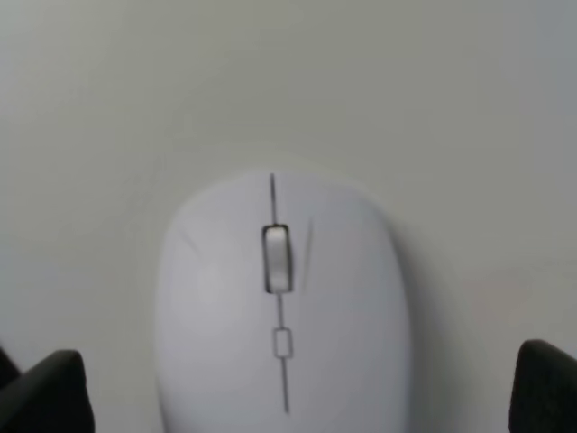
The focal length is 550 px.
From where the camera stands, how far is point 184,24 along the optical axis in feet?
0.488

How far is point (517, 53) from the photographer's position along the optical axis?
0.151 metres

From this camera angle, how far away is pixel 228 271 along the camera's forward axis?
135mm

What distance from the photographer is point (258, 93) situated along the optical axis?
15.0cm

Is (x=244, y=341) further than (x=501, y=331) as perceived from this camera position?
No

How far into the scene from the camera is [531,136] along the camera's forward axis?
155 millimetres

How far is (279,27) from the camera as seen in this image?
0.488 ft

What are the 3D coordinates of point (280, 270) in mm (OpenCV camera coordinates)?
(-2, 13, 135)

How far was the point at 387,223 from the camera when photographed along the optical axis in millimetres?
158

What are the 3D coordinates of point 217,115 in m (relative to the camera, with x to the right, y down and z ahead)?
(-0.020, -0.028, 0.151)

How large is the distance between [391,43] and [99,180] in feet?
0.291

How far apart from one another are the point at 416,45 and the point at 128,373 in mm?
123

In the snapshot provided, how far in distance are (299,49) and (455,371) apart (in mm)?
104

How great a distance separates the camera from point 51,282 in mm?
157

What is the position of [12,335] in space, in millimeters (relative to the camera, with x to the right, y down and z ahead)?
(-79, 34, 158)

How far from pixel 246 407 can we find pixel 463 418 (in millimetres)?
75

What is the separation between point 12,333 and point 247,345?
0.074 m

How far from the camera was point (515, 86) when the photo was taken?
15.2 cm

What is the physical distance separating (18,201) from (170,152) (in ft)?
0.147
